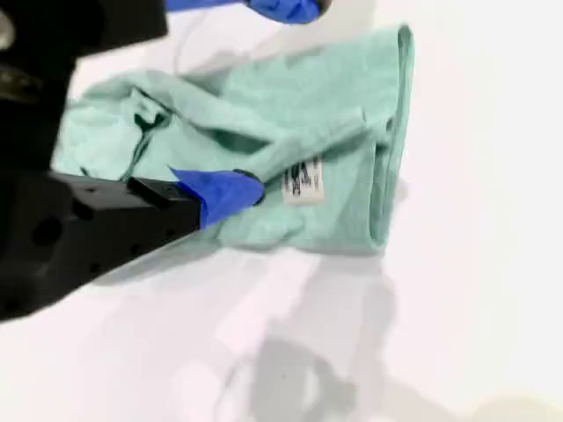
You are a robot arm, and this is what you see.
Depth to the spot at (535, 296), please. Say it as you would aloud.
five inches
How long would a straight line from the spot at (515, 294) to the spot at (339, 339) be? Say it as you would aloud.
three inches
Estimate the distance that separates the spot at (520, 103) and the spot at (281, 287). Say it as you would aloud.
five inches
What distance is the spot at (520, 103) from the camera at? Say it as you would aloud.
five inches
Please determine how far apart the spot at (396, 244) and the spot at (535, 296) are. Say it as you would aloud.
two inches
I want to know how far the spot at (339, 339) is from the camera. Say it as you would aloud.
seven inches
